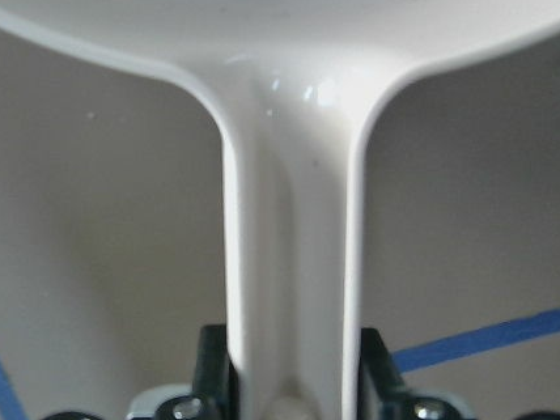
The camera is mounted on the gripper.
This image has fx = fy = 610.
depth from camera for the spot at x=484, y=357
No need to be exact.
22 cm
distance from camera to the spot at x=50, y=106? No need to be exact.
19 cm
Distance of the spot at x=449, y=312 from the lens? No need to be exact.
22 cm
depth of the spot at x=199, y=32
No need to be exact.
15 cm
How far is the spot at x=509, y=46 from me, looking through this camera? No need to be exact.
14 cm
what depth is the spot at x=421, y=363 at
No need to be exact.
22 cm
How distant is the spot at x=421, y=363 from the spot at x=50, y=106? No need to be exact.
16 cm
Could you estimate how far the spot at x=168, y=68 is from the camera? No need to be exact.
13 cm
